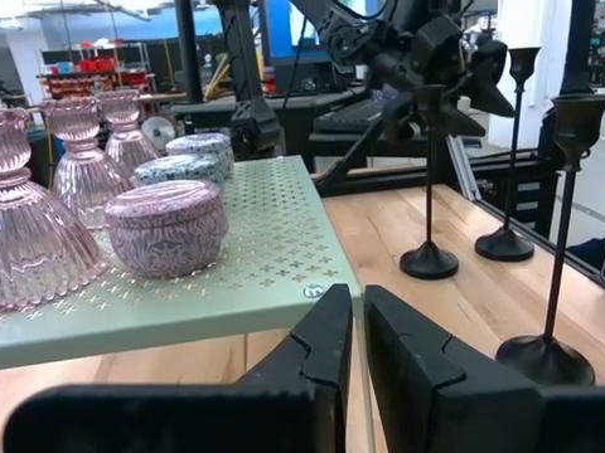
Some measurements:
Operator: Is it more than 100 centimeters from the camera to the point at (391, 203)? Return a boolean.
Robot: false
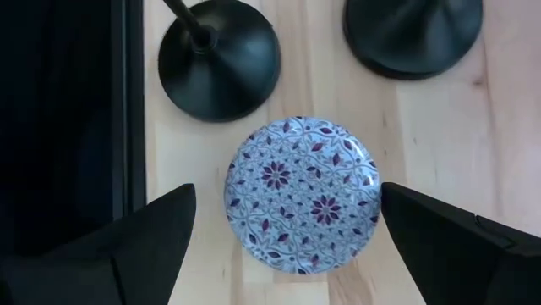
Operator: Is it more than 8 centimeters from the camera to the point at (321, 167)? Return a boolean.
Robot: true
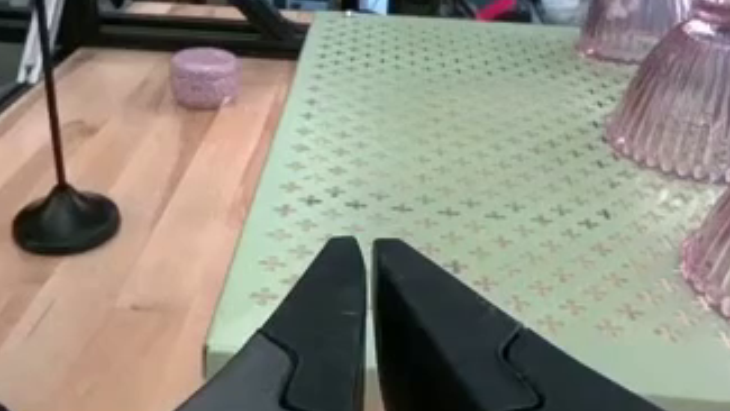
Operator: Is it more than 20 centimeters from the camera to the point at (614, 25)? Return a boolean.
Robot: true
